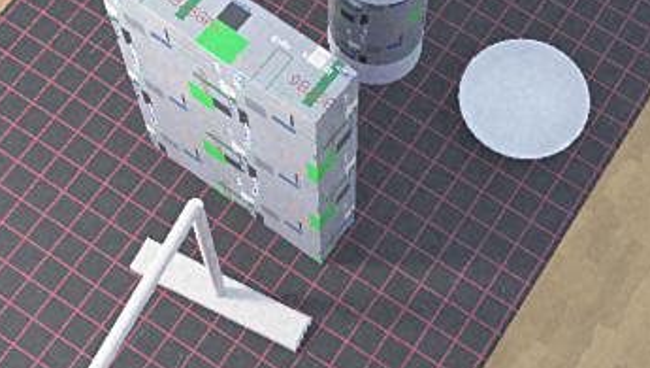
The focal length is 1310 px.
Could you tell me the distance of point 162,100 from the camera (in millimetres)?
1063

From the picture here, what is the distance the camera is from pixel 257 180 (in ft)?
3.520

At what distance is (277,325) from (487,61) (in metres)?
0.311

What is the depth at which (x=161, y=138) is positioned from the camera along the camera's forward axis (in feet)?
3.819

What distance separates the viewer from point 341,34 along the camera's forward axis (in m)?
1.157

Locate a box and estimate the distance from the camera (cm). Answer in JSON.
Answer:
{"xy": [236, 93], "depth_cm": 92.6}

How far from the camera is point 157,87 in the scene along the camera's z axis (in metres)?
1.043

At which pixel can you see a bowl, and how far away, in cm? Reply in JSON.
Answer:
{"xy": [524, 99], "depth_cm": 120.9}

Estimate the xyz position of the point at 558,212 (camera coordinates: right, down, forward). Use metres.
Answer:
(0.211, 0.026, 1.174)

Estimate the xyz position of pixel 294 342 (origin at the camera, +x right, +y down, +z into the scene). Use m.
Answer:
(-0.025, 0.133, 1.123)

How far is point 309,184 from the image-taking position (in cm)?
98.8

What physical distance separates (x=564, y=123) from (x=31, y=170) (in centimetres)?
48.4

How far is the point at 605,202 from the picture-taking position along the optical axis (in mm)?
2020

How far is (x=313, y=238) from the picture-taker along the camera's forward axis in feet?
3.629

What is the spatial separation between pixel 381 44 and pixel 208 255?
0.831 ft
